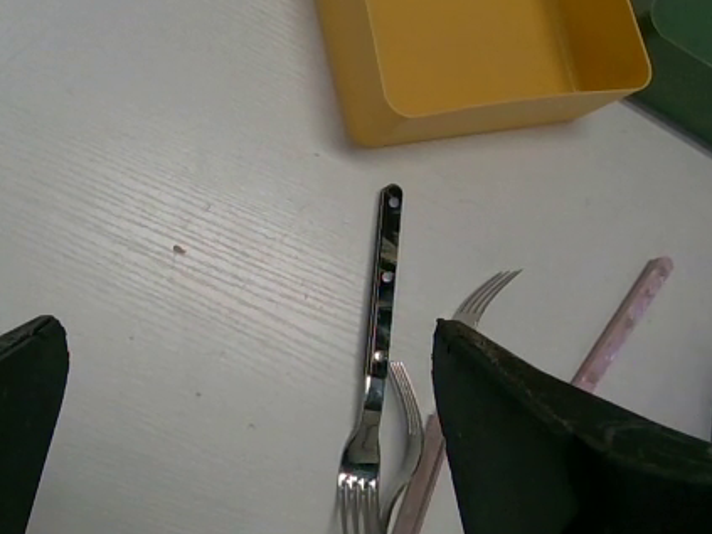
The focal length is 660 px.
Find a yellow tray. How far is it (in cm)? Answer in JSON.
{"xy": [475, 7], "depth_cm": 44.1}
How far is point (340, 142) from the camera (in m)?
0.401
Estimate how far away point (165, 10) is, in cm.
38.6
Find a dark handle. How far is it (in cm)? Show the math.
Position in the image: (381, 302)
Edge pixels: (375, 376), (392, 184)
Apparent span = √((392 − 375)² + (376 − 184)²) = 193 px
Actual span ≈ 11.4 cm
Depth = focal length × actual span ÷ apparent span = 660 × 11.4 ÷ 193 = 39.0 cm
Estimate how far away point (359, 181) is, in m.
0.400
